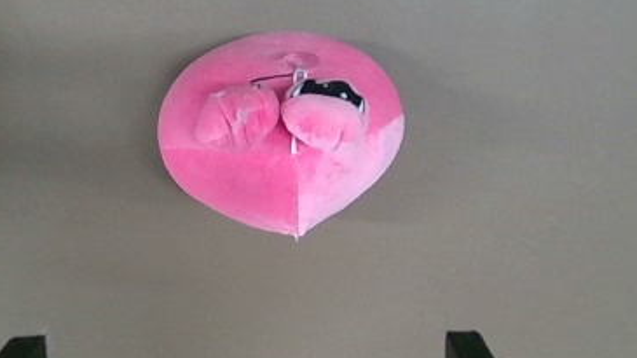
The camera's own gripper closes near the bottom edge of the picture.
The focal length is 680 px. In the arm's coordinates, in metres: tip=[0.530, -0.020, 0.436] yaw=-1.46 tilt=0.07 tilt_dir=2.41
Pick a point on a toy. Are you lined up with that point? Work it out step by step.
Toy: pixel (283, 130)
Spot straight below the gripper: (293, 127)
Error right in the image: about -0.008 m
Error up in the image: about -0.006 m
Image right, in the arm's axes = (cos(yaw), sin(yaw)) = (cos(-1.46), sin(-1.46)) = (0.111, -0.994)
Image up, in the arm's axes = (-sin(yaw), cos(yaw)) = (0.994, 0.111)
Move = error right * image right + error up * image up = -0.008 * (0.111, -0.994) + (-0.006) * (0.994, 0.111) = (-0.007, 0.007) m
Goal = tip + move = (0.530, -0.020) + (-0.007, 0.007) = (0.523, -0.013) m
Distance to move = sqrt((-0.007)^2 + 0.007^2) = 0.010 m
Lined up (within 0.02 m)? 0.010 < 0.02, so yes
